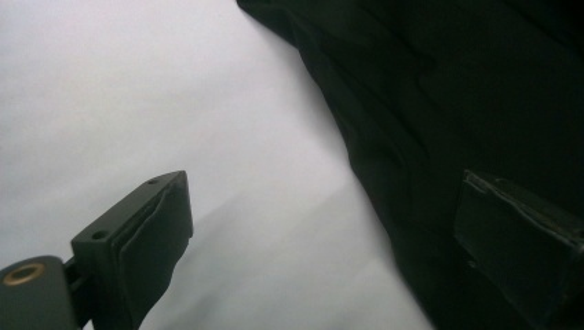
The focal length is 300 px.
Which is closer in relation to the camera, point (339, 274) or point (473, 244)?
point (473, 244)

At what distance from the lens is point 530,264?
0.208 ft

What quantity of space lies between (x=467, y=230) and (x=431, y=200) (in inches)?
1.42

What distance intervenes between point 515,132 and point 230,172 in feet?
0.46

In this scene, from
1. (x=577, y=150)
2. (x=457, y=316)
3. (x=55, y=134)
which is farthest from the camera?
(x=577, y=150)

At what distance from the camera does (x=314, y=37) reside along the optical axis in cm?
12.7

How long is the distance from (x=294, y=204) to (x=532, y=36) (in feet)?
0.59

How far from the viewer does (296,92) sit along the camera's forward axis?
0.15 m

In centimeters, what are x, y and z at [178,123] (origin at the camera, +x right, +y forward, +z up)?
(-5.1, 13.4, 1.9)

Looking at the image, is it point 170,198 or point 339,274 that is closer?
point 170,198

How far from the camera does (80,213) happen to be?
0.11 meters

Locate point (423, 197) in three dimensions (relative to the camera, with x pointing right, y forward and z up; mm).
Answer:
(51, 117, -13)

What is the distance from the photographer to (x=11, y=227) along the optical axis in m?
0.11

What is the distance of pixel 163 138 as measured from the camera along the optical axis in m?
0.13

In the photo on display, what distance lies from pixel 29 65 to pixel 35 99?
0.069 ft

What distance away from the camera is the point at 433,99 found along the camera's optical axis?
15.1 cm

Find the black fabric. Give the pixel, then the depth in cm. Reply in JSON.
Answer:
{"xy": [446, 103], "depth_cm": 15.1}

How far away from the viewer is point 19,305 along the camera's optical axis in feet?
0.16
